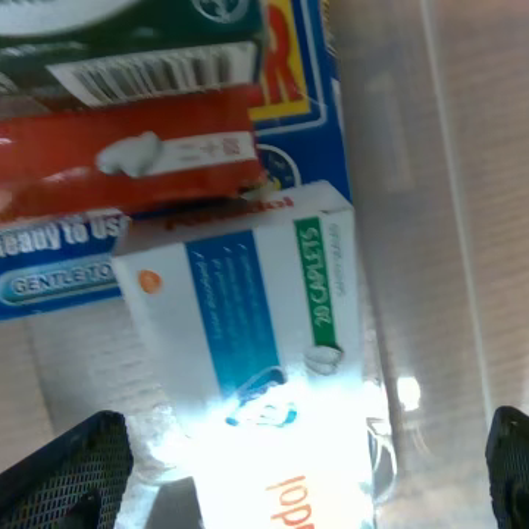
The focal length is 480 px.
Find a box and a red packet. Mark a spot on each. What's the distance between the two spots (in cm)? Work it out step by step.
Box: pixel (240, 285), depth ~ 9.8 cm
Red packet: pixel (135, 159), depth ~ 9.3 cm
Difference across the image ~ 3.2 cm
Depth difference = 9.8 - 9.3 = 0.5 cm
Total distance = sqrt(difference across the image**2 + depth difference**2) = sqrt(3.2**2 + 0.5**2) = 3.2 cm
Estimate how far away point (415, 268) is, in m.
0.172
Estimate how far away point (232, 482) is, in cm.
11.7
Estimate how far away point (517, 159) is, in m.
0.175
